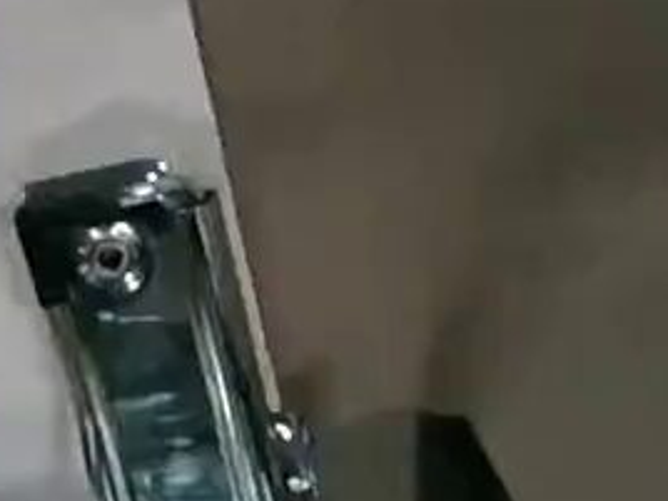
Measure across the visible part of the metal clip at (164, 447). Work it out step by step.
Real size ≈ 3.0 cm
Opposite edges: (87, 470), (283, 414)
Apparent size = √((283 - 87)² + (470 - 414)²) = 204 px
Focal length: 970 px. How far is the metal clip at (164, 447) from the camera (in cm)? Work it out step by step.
Depth = focal length · real size / apparent size = 970 · 3.0 / 204 = 14.3 cm
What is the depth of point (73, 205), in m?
0.13
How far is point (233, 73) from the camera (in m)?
0.14
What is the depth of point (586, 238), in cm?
14.2
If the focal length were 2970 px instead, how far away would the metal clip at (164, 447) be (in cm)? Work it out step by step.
Depth = focal length · real size / apparent size = 2970 · 3.0 / 204 = 43.7 cm
